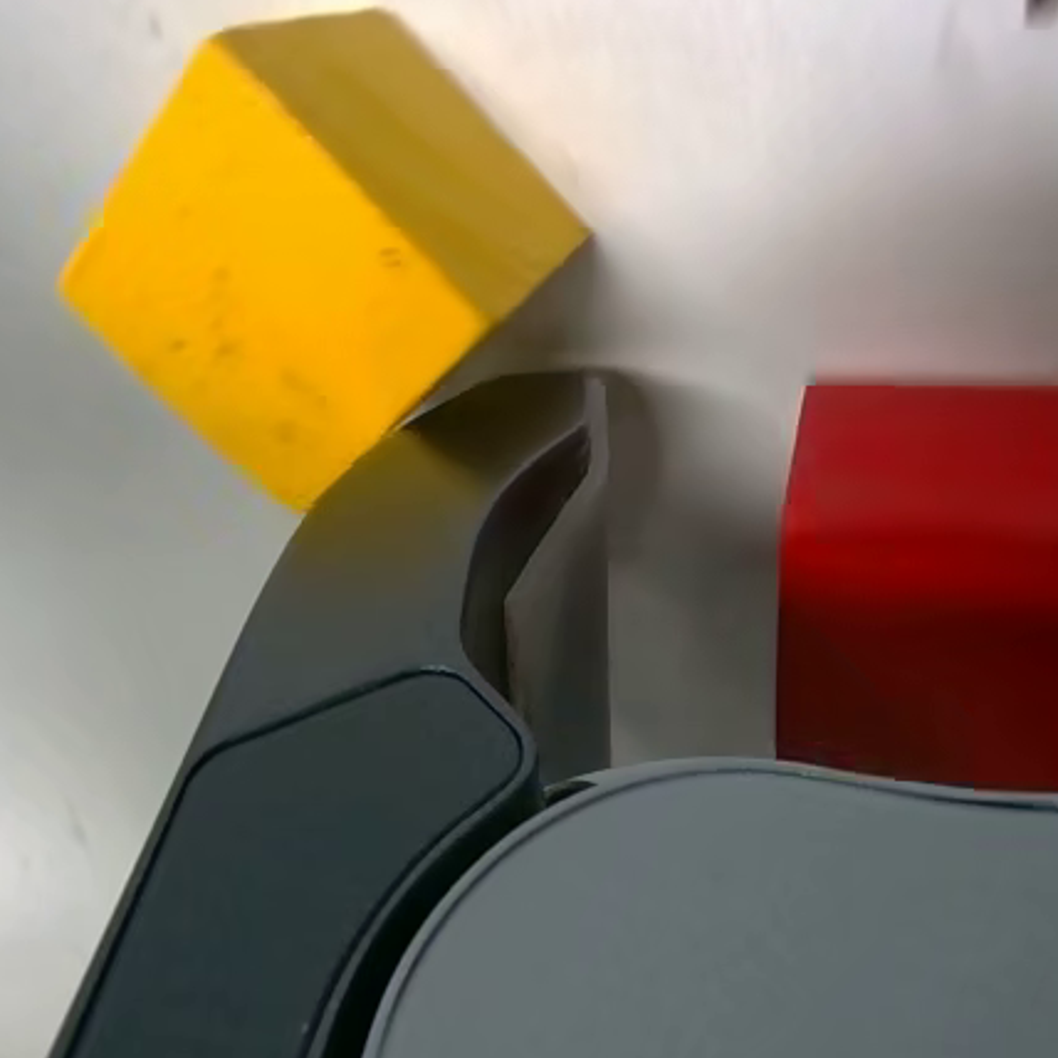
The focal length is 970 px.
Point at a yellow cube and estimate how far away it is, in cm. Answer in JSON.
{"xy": [317, 226], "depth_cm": 10.3}
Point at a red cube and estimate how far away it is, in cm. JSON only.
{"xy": [1019, 584], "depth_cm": 9.6}
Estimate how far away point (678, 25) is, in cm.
11.6
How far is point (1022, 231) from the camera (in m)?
0.12
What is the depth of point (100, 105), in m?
0.14
